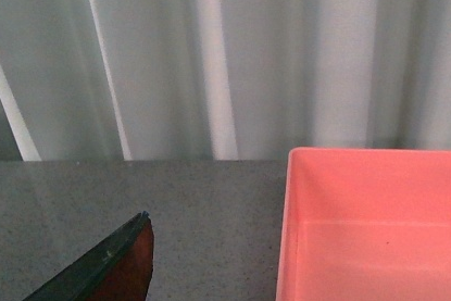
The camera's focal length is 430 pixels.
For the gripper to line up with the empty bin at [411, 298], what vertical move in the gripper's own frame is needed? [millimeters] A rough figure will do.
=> down 299 millimetres
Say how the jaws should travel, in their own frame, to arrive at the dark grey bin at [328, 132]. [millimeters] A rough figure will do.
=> no dark grey bin visible
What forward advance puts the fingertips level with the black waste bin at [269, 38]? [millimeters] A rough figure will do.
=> not found
